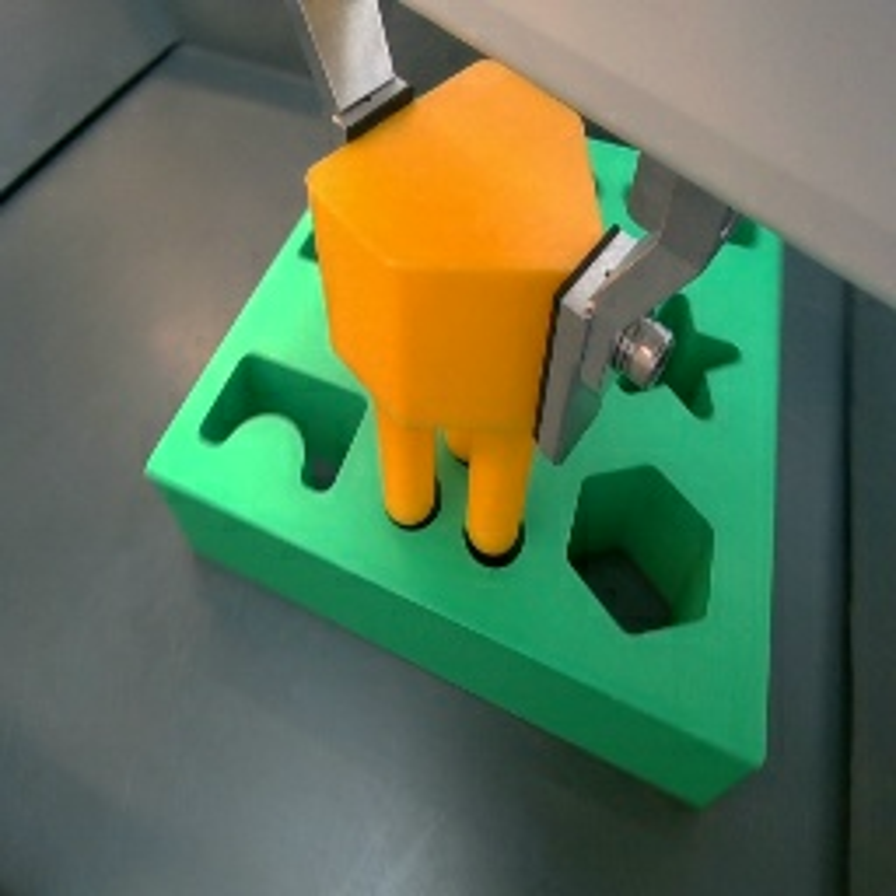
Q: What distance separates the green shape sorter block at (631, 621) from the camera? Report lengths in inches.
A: around 9.1 in
